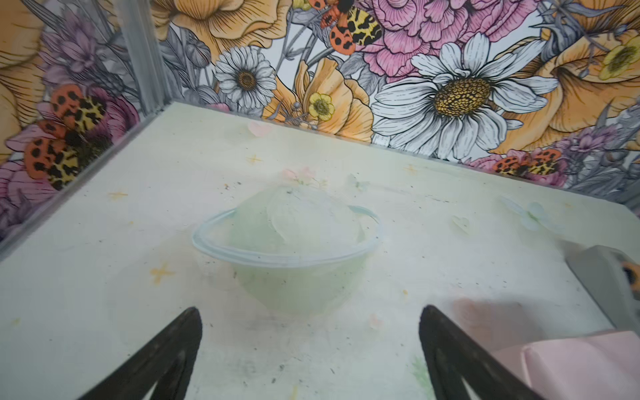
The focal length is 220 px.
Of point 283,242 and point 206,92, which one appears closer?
point 283,242

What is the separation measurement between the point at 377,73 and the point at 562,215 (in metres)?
0.487

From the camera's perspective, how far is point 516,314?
0.999 feet

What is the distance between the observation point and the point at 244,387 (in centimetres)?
20.3

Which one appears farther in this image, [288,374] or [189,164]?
[189,164]

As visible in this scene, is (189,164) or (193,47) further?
(193,47)

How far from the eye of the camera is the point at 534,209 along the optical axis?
18.74 inches

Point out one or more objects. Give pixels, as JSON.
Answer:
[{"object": "paper", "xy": [581, 367]}]

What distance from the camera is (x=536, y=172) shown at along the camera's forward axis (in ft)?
1.886

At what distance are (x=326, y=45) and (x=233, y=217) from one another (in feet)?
1.126

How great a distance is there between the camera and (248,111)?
529 millimetres

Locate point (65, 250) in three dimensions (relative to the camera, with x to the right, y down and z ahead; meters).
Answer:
(-0.271, 0.061, 0.247)

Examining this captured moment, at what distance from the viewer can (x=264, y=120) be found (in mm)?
539

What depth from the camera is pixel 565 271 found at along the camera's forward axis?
37.4 cm

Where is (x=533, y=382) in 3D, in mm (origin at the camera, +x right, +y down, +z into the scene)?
(195, 156, 198)

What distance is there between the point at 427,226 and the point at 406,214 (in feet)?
0.122

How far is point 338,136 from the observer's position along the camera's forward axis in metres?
0.552

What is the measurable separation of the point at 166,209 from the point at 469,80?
1.884ft
